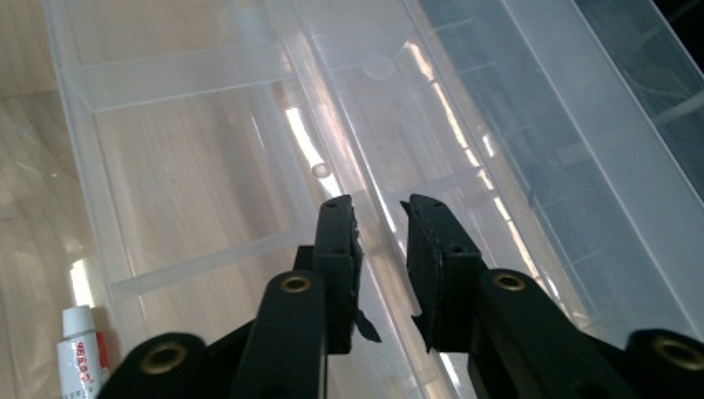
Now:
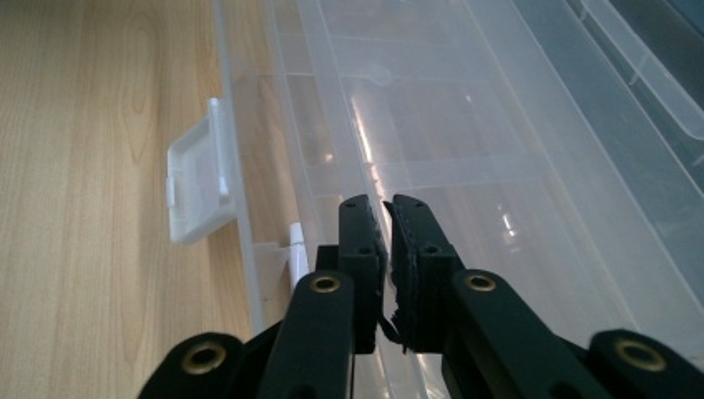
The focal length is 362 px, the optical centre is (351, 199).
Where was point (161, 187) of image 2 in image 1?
out of view
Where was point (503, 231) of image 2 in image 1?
hidden
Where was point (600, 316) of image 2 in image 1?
out of view
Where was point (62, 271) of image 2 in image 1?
out of view
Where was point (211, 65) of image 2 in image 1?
out of view
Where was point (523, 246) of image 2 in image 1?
hidden
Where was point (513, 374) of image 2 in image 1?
on the gripper
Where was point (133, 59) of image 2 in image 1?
out of view
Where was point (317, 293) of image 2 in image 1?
on the gripper
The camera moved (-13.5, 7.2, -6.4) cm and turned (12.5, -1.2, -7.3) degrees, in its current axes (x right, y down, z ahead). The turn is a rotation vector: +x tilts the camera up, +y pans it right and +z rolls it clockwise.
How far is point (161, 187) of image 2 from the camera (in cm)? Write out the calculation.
In image 1: out of view, so can't triangulate
Depth by eye ≈ 26.9 cm
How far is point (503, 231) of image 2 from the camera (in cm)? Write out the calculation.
In image 1: hidden, so can't triangulate
Depth by eye ≈ 22.4 cm
